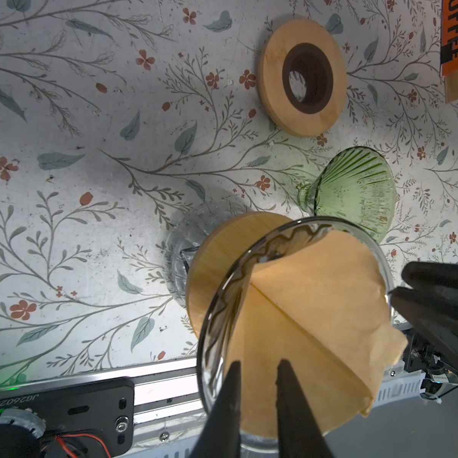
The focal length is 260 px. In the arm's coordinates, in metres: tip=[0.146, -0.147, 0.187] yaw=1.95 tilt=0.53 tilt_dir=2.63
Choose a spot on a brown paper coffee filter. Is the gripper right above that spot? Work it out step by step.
Brown paper coffee filter: at (316, 317)
Going straight down, the gripper lands at: (180, 260)
Offset right in the picture ~ 0.062 m
Offset up in the picture ~ -0.010 m
Picture right, in the arm's axes = (cos(yaw), sin(yaw)) = (cos(1.95), sin(1.95)) = (-0.370, 0.929)
Picture up, in the arm's axes = (-sin(yaw), cos(yaw)) = (-0.929, -0.370)
Move = offset right * picture right + offset up * picture up = 0.062 * (-0.370, 0.929) + (-0.010) * (-0.929, -0.370) = (-0.014, 0.061) m
Target = tip + move = (0.146, -0.147) + (-0.014, 0.061) = (0.132, -0.086) m
Distance to move = sqrt((-0.014)**2 + 0.061**2) = 0.063 m
Lined up (within 0.02 m)? 0.063 >= 0.02, so no
